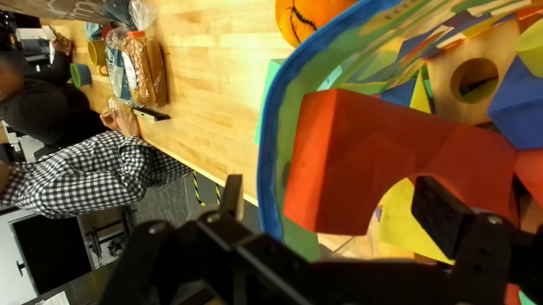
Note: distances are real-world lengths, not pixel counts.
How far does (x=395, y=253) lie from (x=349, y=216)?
0.541ft

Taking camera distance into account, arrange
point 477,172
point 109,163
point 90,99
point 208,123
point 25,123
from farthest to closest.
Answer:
1. point 90,99
2. point 25,123
3. point 109,163
4. point 208,123
5. point 477,172

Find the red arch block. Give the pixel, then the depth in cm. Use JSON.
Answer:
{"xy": [382, 144], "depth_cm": 16.7}

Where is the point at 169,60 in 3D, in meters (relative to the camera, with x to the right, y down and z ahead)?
(-0.292, -0.261, 0.886)

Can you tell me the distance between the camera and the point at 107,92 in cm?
143.1

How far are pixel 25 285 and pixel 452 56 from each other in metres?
5.20

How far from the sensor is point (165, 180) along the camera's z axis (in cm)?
127.9

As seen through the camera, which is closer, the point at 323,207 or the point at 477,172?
the point at 323,207

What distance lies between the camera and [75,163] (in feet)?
3.47

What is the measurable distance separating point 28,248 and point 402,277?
16.701 ft

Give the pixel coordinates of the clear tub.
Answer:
(267,169)

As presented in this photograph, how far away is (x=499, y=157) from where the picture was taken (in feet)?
0.69

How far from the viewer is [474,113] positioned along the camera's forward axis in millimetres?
274

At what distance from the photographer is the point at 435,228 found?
13.8cm

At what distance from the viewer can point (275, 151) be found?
16.1 cm

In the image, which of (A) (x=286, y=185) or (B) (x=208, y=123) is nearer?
(A) (x=286, y=185)

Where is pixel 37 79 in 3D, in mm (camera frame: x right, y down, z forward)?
(-1303, -406, 1730)

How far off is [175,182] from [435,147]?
3.37 meters

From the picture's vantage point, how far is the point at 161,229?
10.4cm
